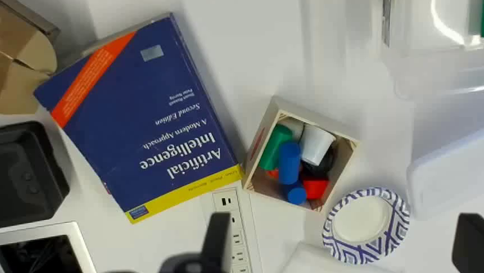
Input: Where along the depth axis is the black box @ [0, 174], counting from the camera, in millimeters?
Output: 527 mm
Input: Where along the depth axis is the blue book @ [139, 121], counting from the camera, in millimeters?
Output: 546 mm
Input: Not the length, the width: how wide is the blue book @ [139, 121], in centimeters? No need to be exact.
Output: 18 cm
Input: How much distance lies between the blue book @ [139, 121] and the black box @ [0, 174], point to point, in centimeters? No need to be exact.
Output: 19 cm
